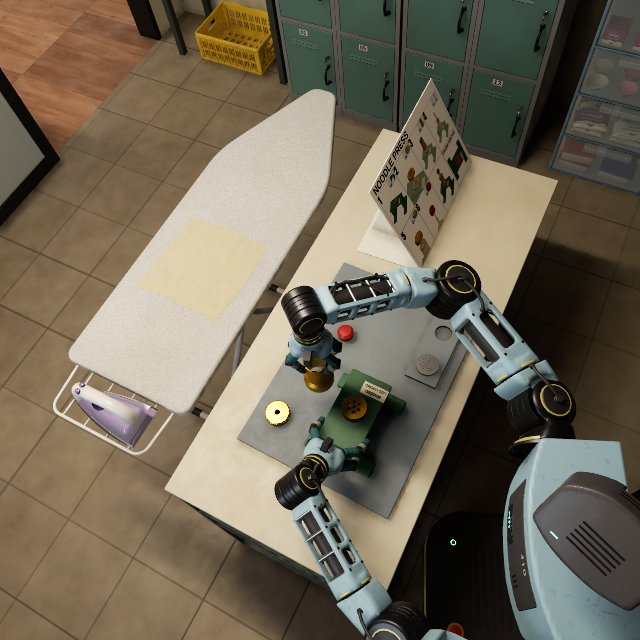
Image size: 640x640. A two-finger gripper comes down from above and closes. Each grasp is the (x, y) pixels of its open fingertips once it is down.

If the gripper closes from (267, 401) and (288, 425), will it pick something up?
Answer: Yes

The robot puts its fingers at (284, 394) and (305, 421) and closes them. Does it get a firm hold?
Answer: No

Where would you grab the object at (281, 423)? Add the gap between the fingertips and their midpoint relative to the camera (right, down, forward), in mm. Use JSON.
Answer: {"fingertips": [[261, 420], [293, 406]], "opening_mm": 85, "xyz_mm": [-102, 227, 1443]}

